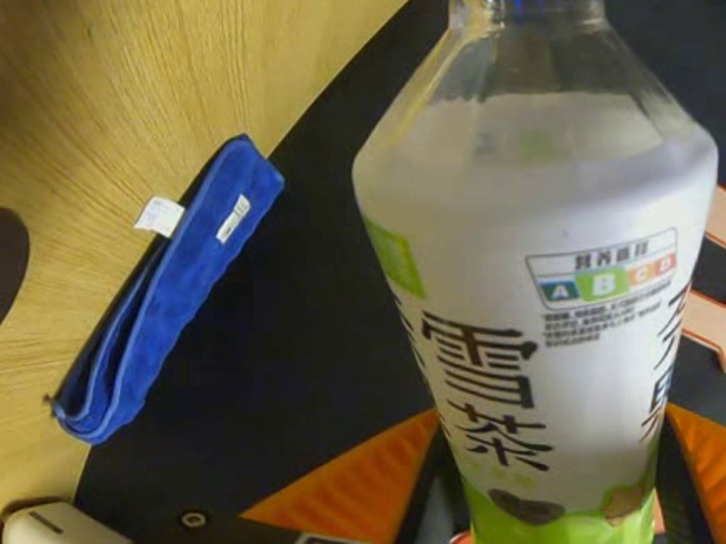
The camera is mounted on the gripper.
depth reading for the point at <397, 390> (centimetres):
54.5
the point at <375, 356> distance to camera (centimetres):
55.3
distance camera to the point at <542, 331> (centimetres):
7.1
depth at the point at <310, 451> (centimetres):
52.3
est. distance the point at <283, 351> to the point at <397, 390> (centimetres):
12.1
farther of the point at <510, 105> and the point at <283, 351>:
point at <283, 351>
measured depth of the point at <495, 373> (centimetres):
8.0
